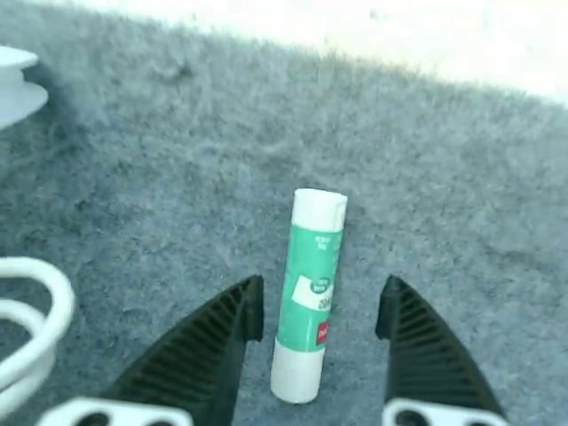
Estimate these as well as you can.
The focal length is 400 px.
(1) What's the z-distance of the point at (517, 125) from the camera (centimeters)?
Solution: 16.2
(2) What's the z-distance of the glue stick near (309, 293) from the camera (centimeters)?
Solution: 15.7
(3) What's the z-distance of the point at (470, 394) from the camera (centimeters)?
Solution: 8.0
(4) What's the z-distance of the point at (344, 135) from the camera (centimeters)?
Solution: 16.5
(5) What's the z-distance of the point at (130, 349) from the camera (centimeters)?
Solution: 18.1
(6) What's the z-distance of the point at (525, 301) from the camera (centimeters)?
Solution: 17.2
